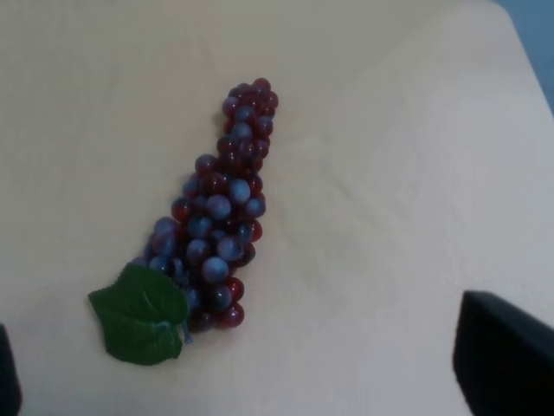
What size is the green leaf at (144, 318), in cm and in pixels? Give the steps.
Real span ≈ 7.0 cm
Edge pixels: (126, 265), (159, 362)
Apparent span = √((159 - 126)² + (362 - 265)²) = 102 px
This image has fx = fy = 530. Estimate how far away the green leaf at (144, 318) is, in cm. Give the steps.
Depth = focal length × real span / apparent span = 530 × 7.0 / 102 = 36.4 cm
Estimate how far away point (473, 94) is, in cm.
51.2
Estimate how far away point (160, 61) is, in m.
0.53
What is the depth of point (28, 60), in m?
0.53
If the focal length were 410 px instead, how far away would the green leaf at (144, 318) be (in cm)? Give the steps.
Depth = focal length × real span / apparent span = 410 × 7.0 / 102 = 28.1 cm
